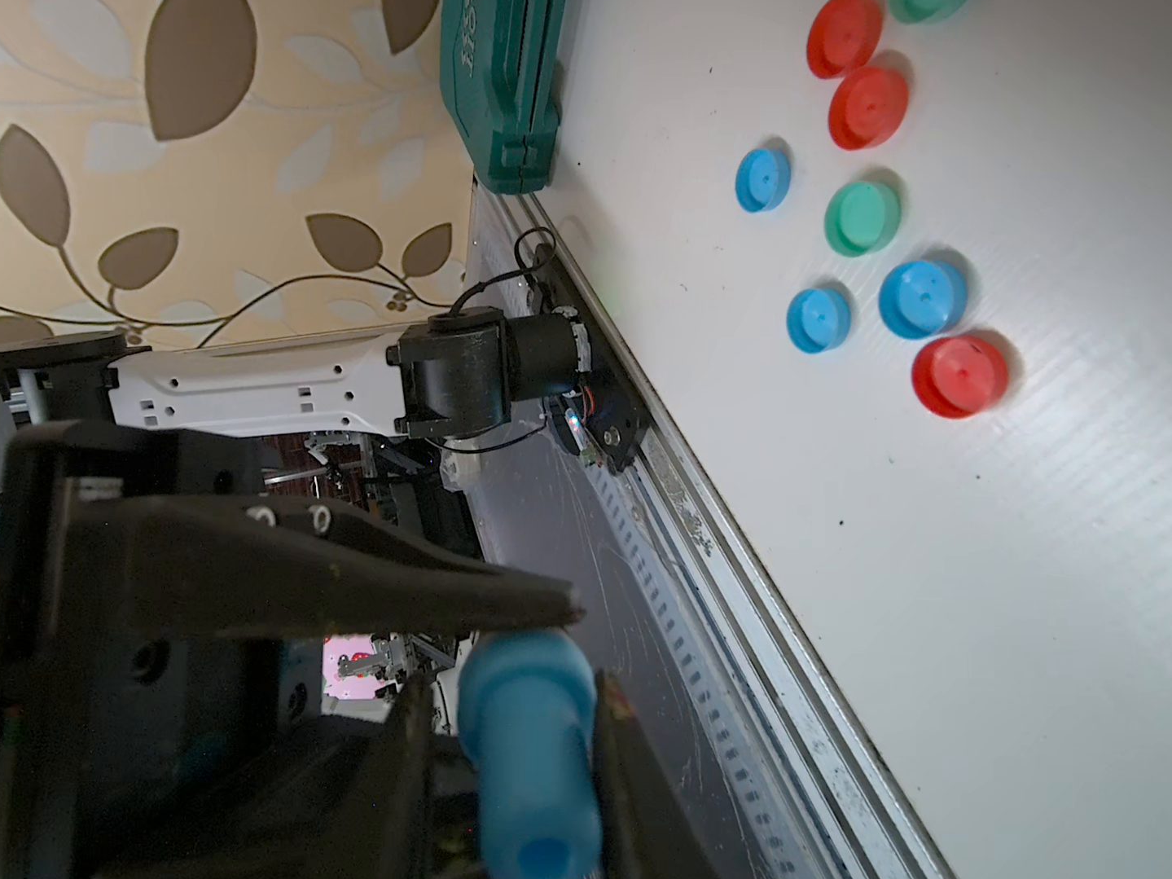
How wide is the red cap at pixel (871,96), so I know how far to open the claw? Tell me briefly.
Just about 0.026 meters.
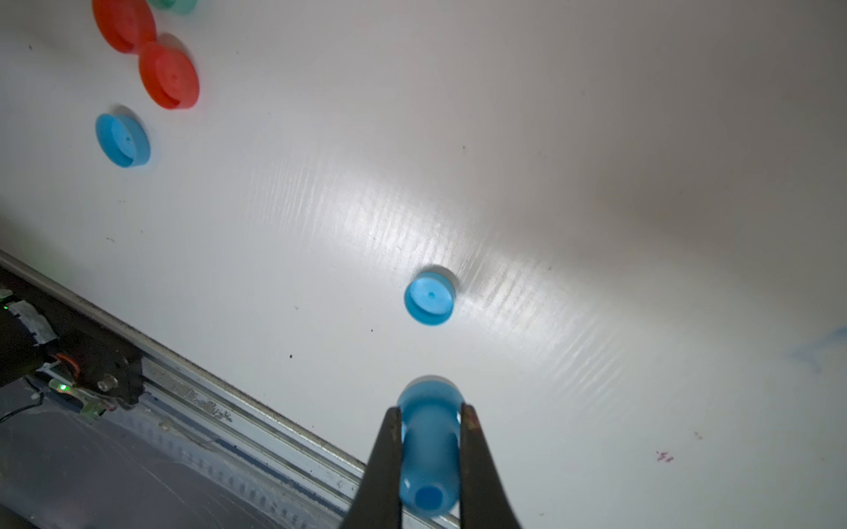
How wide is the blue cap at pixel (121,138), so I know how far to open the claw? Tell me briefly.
Just about 0.027 meters.
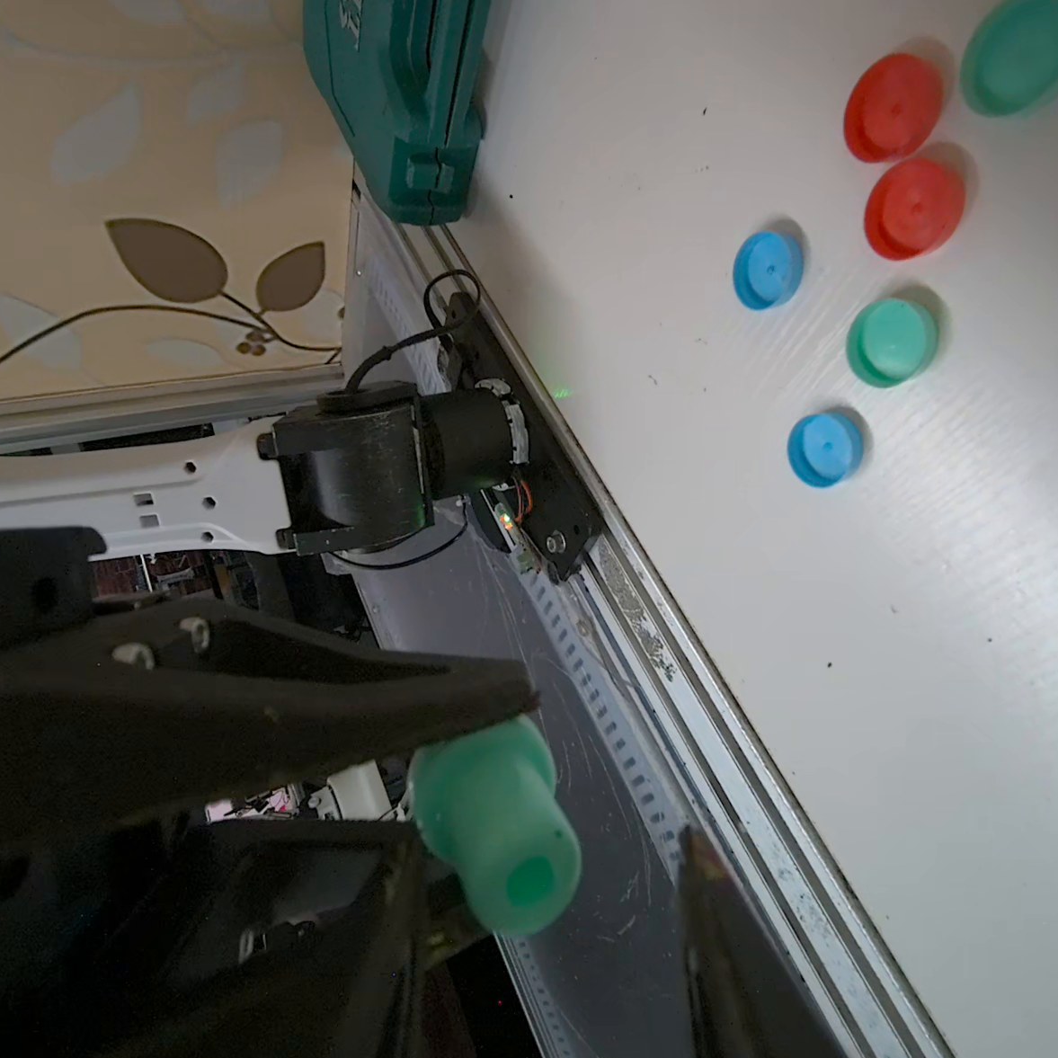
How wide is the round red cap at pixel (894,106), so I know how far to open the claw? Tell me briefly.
Just about 0.027 meters.
